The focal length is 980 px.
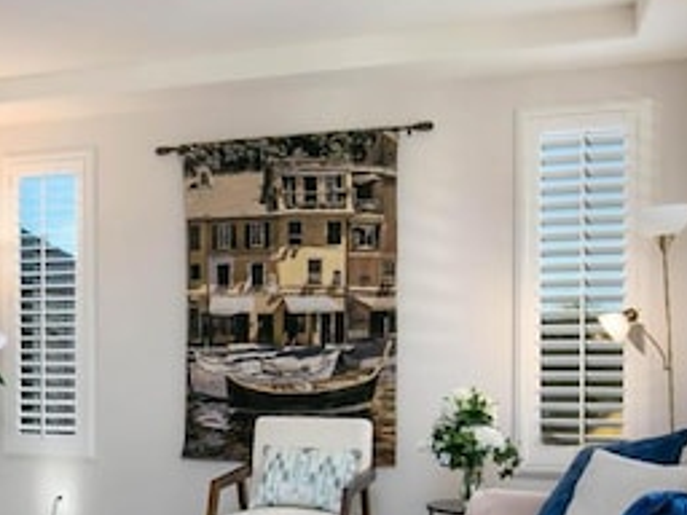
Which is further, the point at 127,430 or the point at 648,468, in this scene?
the point at 127,430

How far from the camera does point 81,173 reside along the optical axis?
18.6 ft

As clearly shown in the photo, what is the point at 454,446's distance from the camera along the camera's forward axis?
4585 millimetres

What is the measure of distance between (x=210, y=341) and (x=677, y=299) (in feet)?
7.62

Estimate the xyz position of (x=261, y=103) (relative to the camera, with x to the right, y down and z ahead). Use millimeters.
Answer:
(-467, -846, 5521)

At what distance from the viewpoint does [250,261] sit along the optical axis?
5.41 metres

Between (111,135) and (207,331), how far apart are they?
1.31m

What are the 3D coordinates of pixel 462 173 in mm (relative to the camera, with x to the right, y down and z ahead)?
(583, -420, 5316)

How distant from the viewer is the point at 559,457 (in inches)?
198

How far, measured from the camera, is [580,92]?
5.25 meters

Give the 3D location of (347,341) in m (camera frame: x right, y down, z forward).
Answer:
(0.01, 0.45, 5.28)

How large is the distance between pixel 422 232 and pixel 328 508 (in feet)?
5.09

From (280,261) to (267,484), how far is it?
4.18ft

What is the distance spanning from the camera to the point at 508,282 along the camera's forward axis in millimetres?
5204

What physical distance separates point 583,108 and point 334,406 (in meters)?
1.92

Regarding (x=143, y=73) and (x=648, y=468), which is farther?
(x=143, y=73)

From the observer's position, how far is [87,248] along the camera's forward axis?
559cm

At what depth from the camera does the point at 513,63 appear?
507 cm

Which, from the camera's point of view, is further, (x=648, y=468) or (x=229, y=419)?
(x=229, y=419)

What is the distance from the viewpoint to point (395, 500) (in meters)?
5.16

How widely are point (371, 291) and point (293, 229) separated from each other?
21.4 inches
